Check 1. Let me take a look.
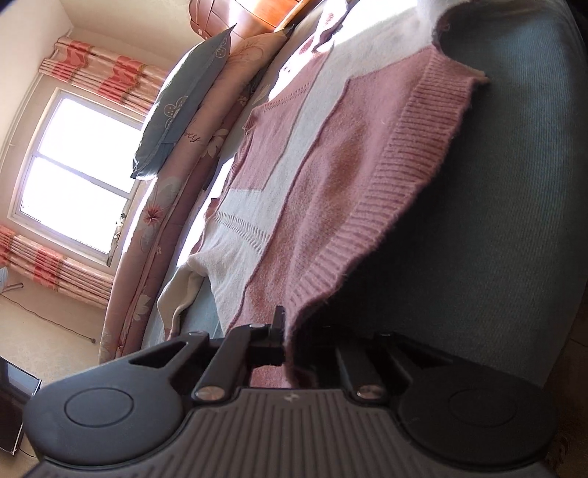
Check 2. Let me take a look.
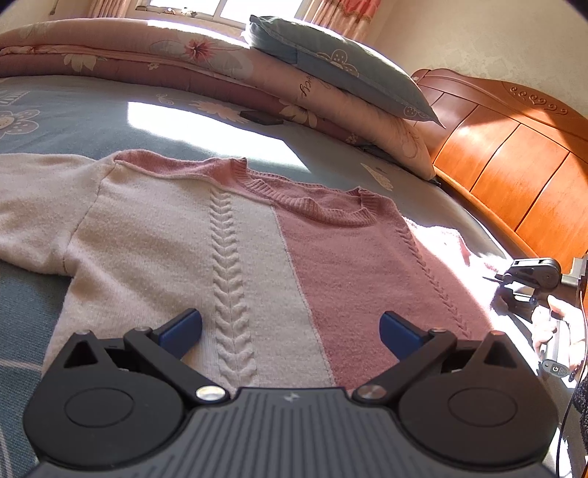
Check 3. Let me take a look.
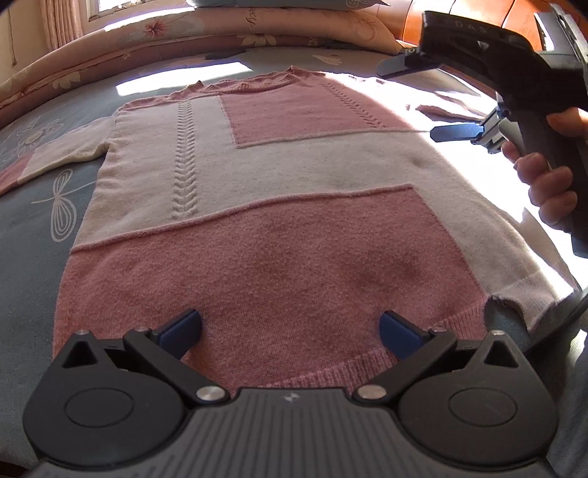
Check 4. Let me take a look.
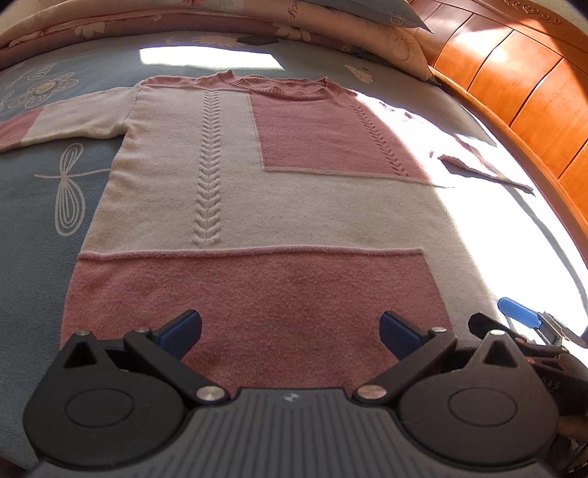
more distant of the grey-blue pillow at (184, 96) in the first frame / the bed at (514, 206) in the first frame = the grey-blue pillow
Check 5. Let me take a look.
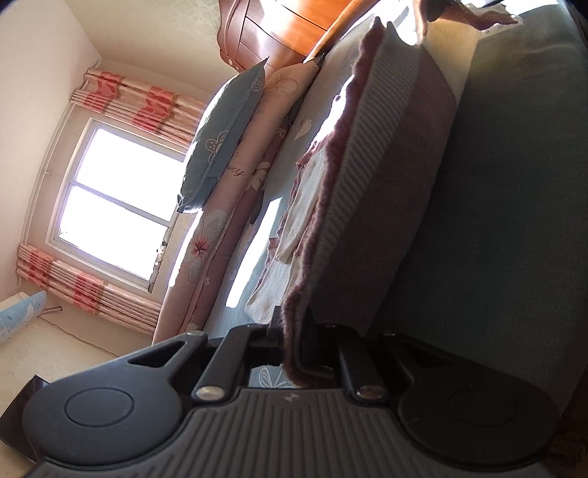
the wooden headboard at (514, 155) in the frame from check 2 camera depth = 28.2 inches
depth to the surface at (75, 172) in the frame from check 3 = 9.7 inches
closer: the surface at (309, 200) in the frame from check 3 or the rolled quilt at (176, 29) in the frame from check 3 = the surface at (309, 200) in the frame from check 3
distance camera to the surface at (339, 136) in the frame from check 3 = 11.2 inches
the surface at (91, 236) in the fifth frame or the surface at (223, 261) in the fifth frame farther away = the surface at (91, 236) in the fifth frame
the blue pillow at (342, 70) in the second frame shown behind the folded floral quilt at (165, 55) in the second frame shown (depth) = 4.2 inches
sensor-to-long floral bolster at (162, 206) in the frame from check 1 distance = 37.3 inches
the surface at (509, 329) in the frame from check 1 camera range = 2.9 inches
